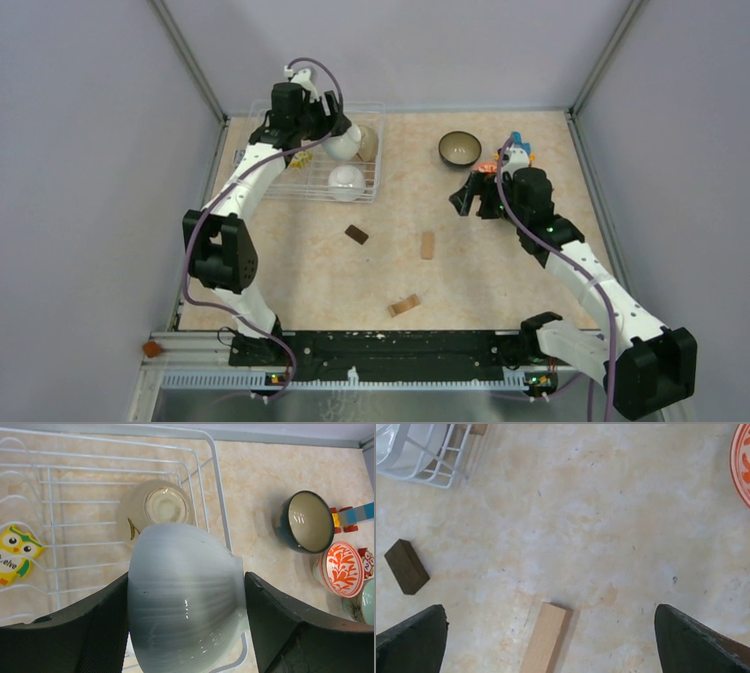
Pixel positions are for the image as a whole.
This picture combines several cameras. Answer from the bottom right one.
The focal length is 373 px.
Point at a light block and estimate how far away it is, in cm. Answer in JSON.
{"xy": [544, 646], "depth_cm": 32.8}
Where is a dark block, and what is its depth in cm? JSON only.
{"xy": [406, 567], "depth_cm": 41.1}
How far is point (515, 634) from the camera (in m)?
0.36
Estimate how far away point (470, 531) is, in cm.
40.0
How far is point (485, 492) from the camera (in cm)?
40.1
